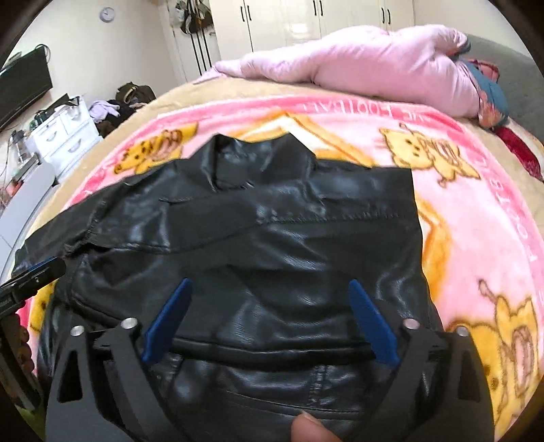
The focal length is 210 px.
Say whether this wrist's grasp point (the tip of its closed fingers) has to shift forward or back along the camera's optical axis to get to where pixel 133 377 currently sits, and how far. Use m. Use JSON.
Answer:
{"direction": "back", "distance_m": 0.090}

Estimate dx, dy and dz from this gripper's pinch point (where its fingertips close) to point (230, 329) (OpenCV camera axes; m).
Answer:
(-0.030, 0.041, 0.008)

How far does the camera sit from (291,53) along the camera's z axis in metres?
0.669

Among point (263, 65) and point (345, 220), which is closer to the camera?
point (345, 220)

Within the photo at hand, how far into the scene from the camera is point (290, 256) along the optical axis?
6.24 inches

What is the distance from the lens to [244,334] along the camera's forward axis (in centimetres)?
13.3

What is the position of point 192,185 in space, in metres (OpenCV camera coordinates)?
(-0.104, -0.051, 0.263)

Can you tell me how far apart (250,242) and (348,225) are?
3.31 inches

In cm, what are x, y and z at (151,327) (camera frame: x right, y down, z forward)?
(-4.8, 4.2, 6.7)

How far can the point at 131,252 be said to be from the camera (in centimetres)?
17.9

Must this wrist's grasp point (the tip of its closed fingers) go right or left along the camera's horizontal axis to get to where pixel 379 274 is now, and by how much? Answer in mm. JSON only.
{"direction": "right", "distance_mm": 86}

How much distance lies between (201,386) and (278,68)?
3.310ft

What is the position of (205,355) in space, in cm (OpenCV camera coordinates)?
(-4.9, 9.9, 12.9)

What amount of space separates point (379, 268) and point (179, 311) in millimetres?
145

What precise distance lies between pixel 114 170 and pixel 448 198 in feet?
2.189

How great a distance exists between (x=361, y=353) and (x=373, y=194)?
14.5 cm

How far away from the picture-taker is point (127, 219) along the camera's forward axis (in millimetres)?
253

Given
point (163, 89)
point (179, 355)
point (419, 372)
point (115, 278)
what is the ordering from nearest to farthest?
point (419, 372) → point (179, 355) → point (115, 278) → point (163, 89)

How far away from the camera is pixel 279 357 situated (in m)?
0.122

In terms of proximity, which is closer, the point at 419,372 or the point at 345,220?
the point at 419,372

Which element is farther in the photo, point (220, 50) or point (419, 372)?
point (220, 50)

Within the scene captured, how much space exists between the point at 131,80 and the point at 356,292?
2.916 m

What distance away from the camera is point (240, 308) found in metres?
0.145

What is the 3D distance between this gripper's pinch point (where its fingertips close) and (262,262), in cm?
3.1

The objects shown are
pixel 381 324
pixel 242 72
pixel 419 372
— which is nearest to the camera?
pixel 419 372

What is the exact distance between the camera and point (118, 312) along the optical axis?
5.74 inches

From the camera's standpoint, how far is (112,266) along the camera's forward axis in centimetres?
16.9
